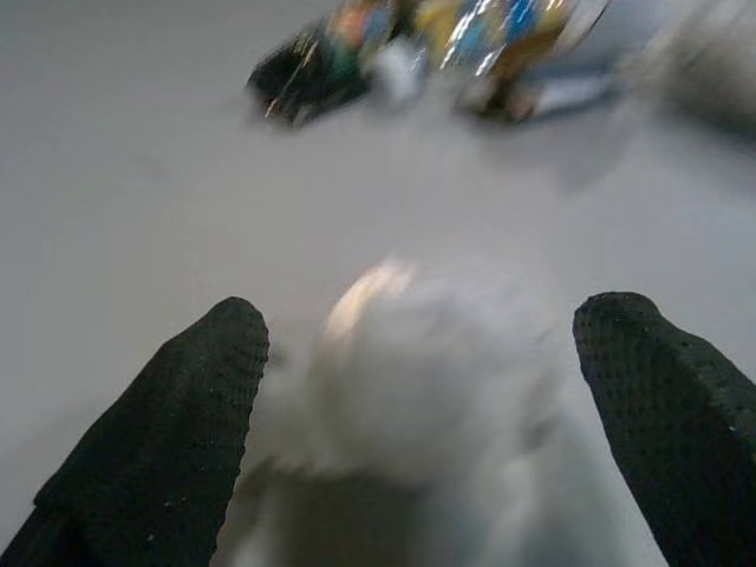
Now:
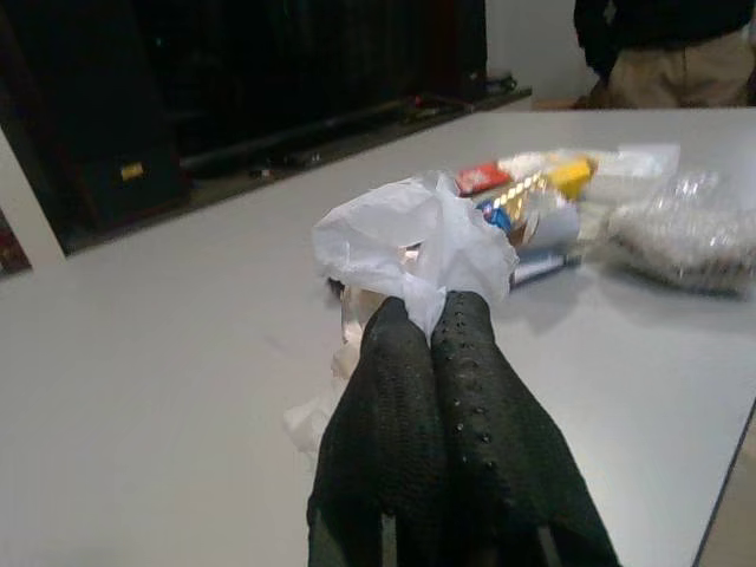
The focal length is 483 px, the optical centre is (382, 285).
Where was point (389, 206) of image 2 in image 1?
moved
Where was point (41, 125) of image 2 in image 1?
out of view
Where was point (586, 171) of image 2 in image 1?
out of view
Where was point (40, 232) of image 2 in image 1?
out of view
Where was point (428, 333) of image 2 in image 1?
moved
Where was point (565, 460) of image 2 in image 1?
on the gripper
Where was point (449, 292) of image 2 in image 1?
moved
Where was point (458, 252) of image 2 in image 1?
moved
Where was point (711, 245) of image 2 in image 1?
out of view
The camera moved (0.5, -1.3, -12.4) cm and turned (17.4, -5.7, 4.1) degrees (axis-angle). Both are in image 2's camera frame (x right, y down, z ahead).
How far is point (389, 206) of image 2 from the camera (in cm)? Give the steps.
In image 1: it moved, so can't triangulate
Estimated depth: about 10.1 cm
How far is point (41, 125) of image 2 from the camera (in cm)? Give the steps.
In image 1: out of view, so can't triangulate
Estimated depth: about 96.0 cm
